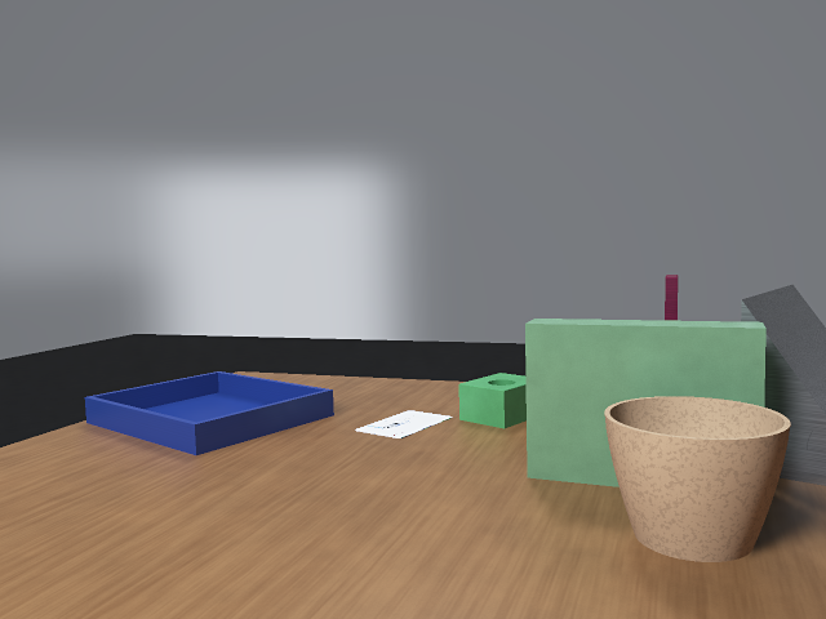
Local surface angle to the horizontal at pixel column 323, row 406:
90 deg
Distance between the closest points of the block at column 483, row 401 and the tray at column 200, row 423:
12.9 cm
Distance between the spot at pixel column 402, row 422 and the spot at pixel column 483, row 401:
8.1 cm
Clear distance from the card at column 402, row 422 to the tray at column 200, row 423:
5.5 cm
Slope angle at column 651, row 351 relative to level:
90 deg
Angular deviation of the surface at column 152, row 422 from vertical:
1 deg
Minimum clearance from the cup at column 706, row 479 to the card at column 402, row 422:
23.9 cm
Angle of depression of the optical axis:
6 deg
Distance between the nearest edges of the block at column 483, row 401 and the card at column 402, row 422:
1.0 cm
